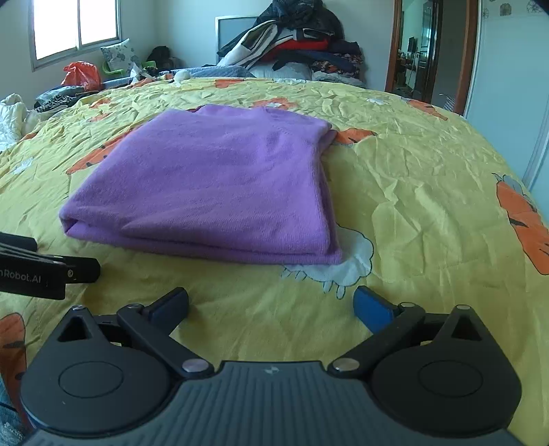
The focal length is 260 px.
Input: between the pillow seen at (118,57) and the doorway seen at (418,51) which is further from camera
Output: doorway
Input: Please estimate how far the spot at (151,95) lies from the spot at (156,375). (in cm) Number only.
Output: 73.7
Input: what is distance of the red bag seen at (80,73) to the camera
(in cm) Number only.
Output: 109.5
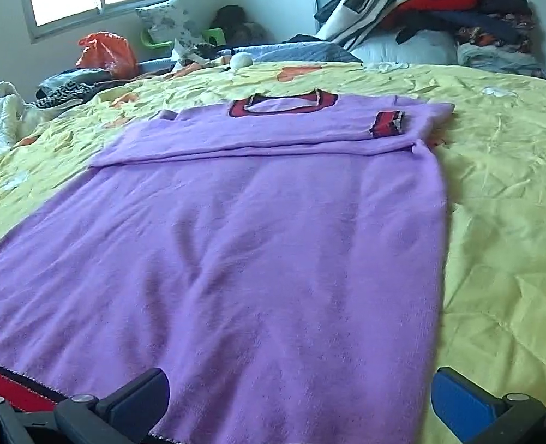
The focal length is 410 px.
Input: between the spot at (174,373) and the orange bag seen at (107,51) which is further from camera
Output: orange bag seen at (107,51)
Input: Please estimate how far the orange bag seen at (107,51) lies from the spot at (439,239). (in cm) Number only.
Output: 192.6
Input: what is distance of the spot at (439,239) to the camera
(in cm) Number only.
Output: 26.0
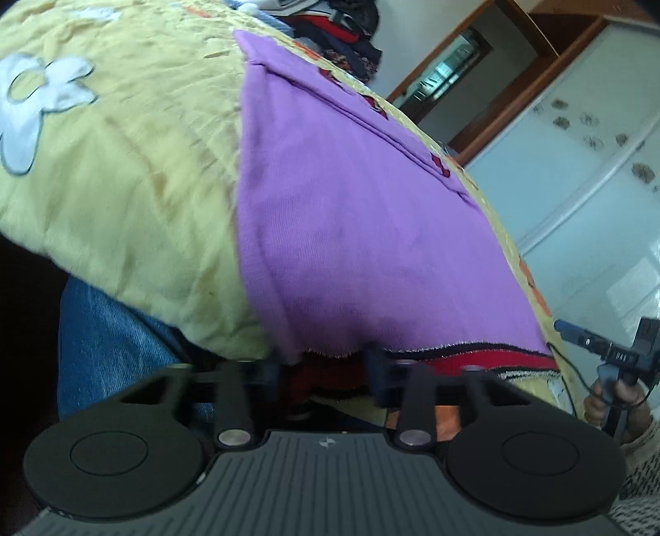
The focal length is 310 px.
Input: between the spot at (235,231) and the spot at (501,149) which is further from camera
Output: spot at (501,149)
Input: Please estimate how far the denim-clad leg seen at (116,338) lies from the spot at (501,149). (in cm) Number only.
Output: 178.6
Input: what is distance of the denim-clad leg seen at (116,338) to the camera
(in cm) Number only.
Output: 11.4
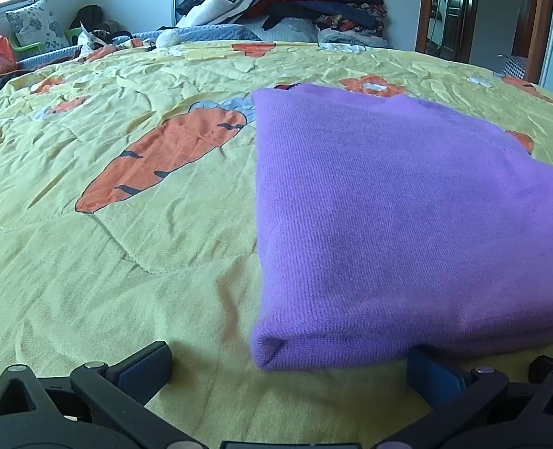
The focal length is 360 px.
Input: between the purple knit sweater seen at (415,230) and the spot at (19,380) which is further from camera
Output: purple knit sweater seen at (415,230)
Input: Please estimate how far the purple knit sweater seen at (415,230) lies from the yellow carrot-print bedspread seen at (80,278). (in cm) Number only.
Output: 18.3
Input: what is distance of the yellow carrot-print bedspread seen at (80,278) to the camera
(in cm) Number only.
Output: 18.0
